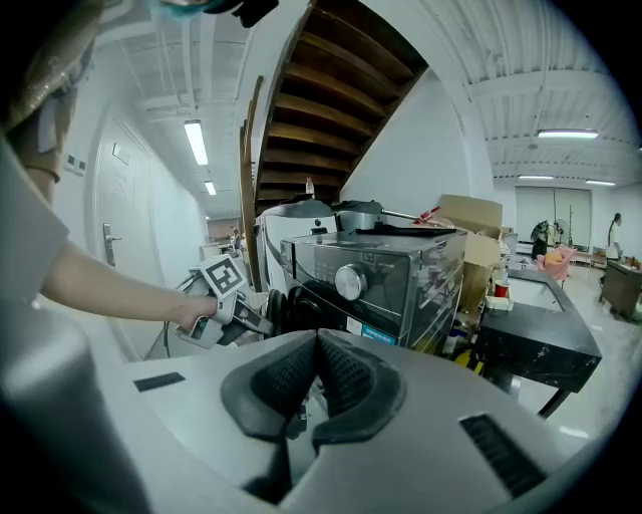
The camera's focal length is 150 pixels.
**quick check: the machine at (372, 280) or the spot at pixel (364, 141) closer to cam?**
the machine at (372, 280)

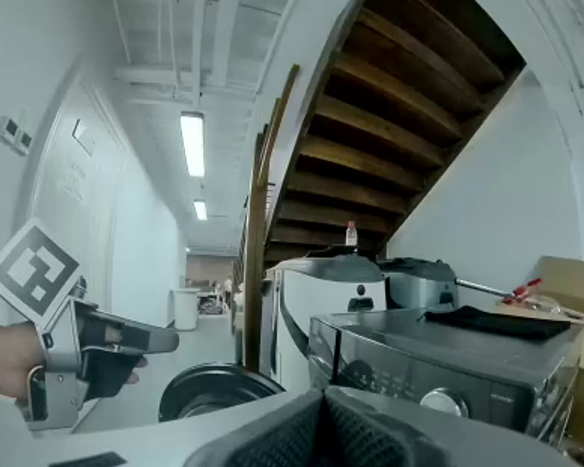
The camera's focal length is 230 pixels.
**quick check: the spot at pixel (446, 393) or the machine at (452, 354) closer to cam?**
the spot at pixel (446, 393)

